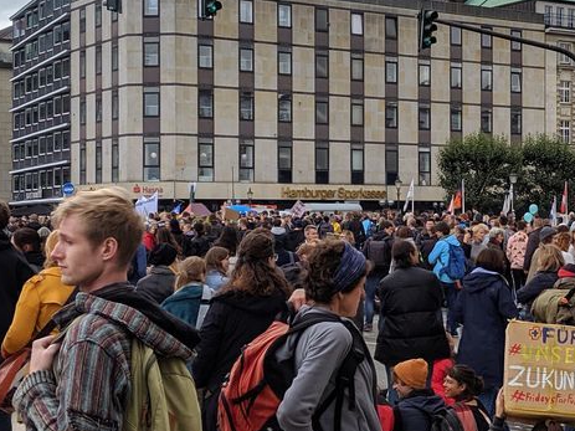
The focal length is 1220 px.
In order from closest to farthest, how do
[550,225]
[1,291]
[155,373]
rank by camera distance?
[155,373] < [1,291] < [550,225]

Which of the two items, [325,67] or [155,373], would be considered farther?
[325,67]

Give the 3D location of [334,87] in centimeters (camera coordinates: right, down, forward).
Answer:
(309, -833, 7949)

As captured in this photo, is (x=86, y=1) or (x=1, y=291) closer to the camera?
(x=1, y=291)

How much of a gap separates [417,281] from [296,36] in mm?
67876

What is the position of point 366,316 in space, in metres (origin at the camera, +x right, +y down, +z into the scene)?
(1.36, 1.71, 20.83)

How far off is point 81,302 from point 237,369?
175 centimetres

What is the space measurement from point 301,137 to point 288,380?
73160mm

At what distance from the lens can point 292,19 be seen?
77715 mm

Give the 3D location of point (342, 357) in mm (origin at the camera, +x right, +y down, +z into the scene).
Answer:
(236, 605, 5259)

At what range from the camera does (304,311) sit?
557cm

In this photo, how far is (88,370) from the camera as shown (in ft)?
12.8

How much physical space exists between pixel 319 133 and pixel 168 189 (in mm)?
11467

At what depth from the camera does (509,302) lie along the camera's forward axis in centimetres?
1083

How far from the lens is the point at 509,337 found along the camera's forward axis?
7.79 metres

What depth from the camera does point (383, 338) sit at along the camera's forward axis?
11.0 m

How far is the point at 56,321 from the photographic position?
4188mm

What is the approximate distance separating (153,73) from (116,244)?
230 ft

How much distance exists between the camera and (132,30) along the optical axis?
73374mm

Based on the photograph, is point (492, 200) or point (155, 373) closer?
point (155, 373)

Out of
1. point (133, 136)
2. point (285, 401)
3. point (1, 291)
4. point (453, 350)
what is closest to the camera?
point (285, 401)

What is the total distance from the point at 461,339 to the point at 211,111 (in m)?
64.5

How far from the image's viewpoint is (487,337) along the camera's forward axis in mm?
11012
